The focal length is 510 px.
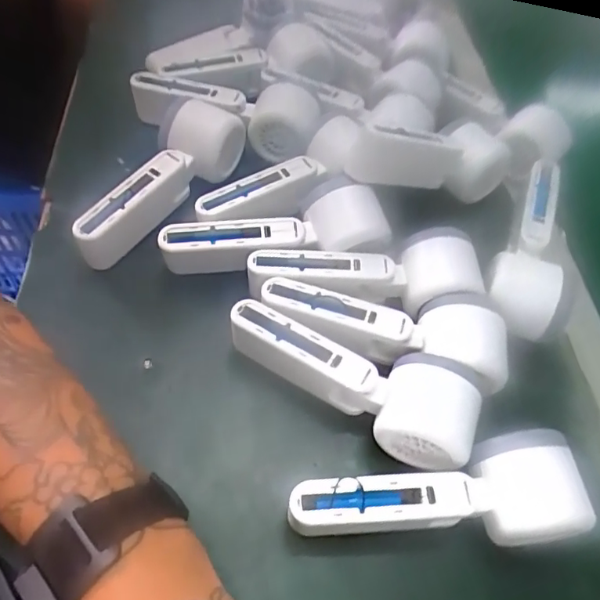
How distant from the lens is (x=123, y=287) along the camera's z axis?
1.219 ft

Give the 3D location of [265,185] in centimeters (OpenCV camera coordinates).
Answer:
(-2.6, -8.6, 38.6)

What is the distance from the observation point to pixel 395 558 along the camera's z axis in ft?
0.980

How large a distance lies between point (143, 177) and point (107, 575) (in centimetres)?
26.2

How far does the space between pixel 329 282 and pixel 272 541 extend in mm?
165

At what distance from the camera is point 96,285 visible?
1.205 ft

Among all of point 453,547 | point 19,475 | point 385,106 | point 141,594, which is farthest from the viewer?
point 385,106

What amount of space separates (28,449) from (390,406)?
19.4 centimetres

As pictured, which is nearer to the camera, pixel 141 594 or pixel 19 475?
pixel 141 594

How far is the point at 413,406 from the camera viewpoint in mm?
299

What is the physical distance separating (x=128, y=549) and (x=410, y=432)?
159mm

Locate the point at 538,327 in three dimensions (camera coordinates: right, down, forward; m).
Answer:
(0.169, 0.019, 0.364)

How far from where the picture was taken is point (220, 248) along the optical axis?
35.6cm

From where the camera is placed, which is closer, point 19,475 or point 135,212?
point 19,475

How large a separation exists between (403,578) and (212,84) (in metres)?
0.388

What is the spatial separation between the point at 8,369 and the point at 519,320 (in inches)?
12.64

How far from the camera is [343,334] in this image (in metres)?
0.337

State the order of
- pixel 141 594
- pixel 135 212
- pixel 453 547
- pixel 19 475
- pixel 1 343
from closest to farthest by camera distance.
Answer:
pixel 141 594 → pixel 19 475 → pixel 1 343 → pixel 453 547 → pixel 135 212

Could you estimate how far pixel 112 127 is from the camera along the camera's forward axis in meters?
0.564

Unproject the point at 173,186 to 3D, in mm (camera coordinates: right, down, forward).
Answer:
(-95, -85, 385)

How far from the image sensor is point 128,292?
36.8 cm

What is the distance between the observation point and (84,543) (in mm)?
210
